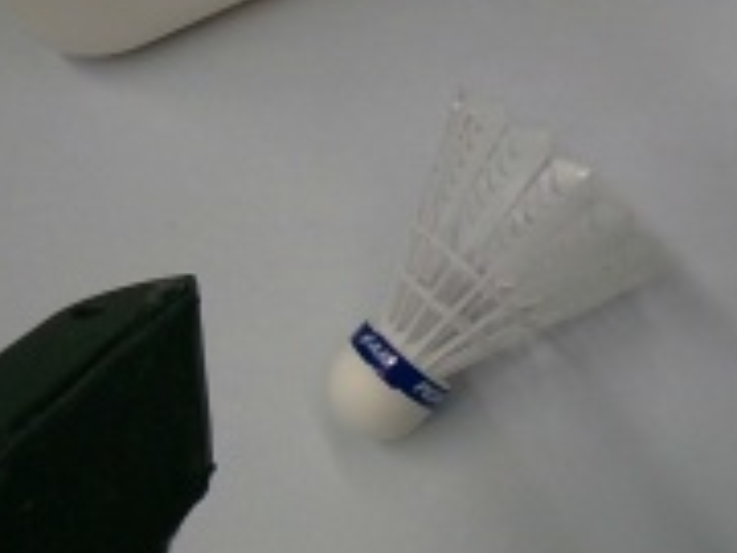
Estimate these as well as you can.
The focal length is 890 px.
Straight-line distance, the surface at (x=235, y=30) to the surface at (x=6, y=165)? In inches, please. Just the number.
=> 3.1
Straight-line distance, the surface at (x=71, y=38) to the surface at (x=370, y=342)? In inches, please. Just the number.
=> 5.9
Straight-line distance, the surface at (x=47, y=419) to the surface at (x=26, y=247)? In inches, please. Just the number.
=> 8.9
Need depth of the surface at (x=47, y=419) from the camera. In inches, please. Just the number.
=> 2.4
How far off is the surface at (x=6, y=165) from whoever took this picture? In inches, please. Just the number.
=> 11.5
